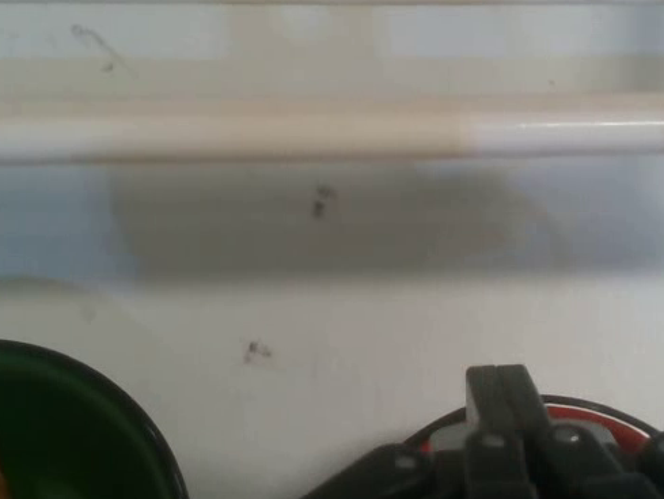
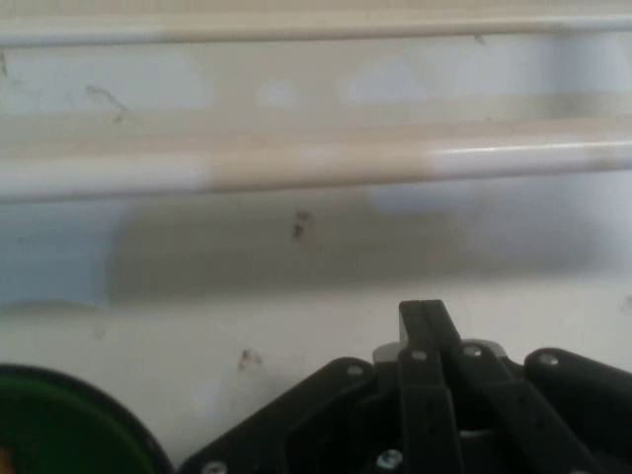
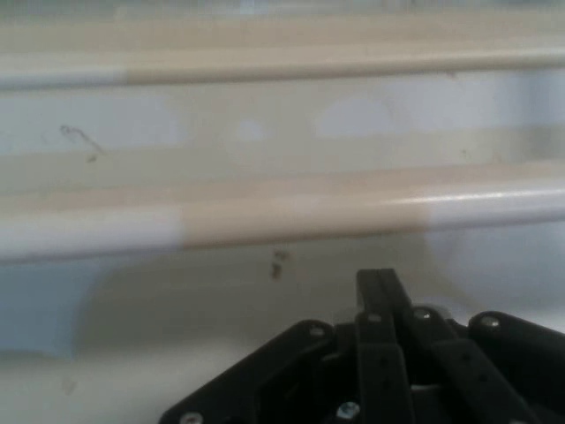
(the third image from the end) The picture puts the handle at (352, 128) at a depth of 24 cm.
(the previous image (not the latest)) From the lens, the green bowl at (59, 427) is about 24 cm away.
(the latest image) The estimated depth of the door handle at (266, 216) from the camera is 15 cm.
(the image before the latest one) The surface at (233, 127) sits 33 cm from the camera.
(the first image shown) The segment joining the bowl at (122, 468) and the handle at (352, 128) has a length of 15 cm.
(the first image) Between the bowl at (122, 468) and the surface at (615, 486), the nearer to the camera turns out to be the surface at (615, 486).
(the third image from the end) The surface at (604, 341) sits 36 cm from the camera.
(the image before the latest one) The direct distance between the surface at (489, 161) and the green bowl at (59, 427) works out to 19 cm.
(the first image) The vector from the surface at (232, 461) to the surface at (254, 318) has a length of 6 cm.
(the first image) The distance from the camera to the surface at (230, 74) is 39 cm.
